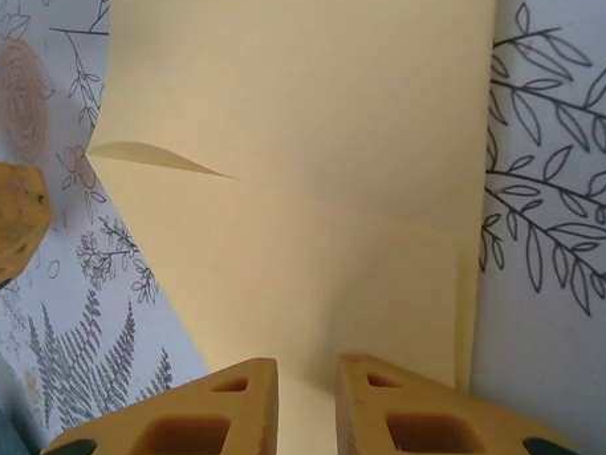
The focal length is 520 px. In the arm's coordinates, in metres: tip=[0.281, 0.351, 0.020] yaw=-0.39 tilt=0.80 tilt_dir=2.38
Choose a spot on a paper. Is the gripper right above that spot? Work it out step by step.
Paper: pixel (304, 74)
Going straight down, the gripper lands at: (325, 372)
Offset right in the picture ≈ -0.004 m
Offset up in the picture ≈ 0.055 m
Picture right, in the arm's axes = (cos(yaw), sin(yaw)) = (cos(-0.39), sin(-0.39)) = (0.925, -0.380)
Picture up, in the arm's axes = (-sin(yaw), cos(yaw)) = (0.380, 0.925)
Move = offset right * picture right + offset up * picture up = -0.004 * (0.925, -0.380) + 0.055 * (0.380, 0.925) = (0.017, 0.052) m
New position = tip + move = (0.281, 0.351) + (0.017, 0.052) = (0.298, 0.403) m
Length of the move = sqrt(0.017^2 + 0.052^2) = 0.055 m
Lined up (within 0.02 m)? 0.055 >= 0.02, so no
